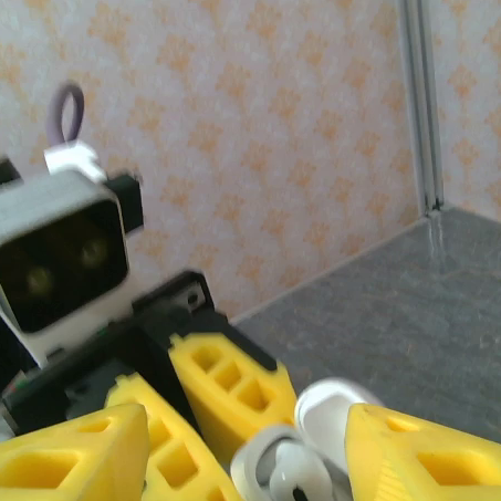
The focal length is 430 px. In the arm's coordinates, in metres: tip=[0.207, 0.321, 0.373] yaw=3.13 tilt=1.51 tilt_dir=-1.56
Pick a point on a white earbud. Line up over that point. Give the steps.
White earbud: pixel (301, 480)
Going straight down, the gripper lands at: (275, 488)
Gap right in the picture ~ 0.006 m
Gap up in the picture ~ 0.000 m
Picture right, in the arm's axes = (cos(yaw), sin(yaw)) = (cos(3.13), sin(3.13)) = (-1.000, 0.012)
Picture up, in the arm's axes = (-sin(yaw), cos(yaw)) = (-0.012, -1.000)
Move = gap right * picture right + gap up * picture up = 0.006 * (-1.000, 0.012) + 0.000 * (-0.012, -1.000) = (-0.006, 0.000) m
Goal = tip + move = (0.207, 0.321) + (-0.006, 0.000) = (0.201, 0.321) m
Length of the move = sqrt((-0.006)**2 + 0.000**2) = 0.006 m
Lined up before moving (within 0.02 m)? 0.006 < 0.02, so yes
